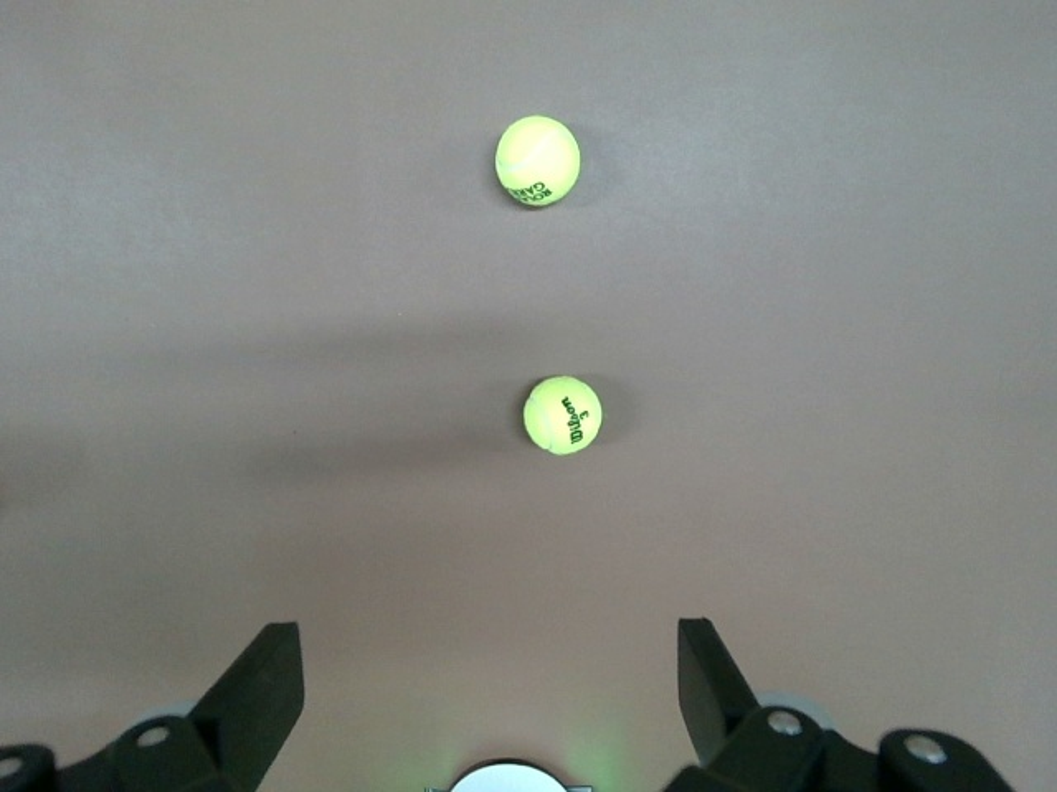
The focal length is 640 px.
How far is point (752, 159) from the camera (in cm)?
54.5
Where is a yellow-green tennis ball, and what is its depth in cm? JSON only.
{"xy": [564, 408], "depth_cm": 53.9}
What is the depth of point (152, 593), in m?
0.65
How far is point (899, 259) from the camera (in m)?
0.56
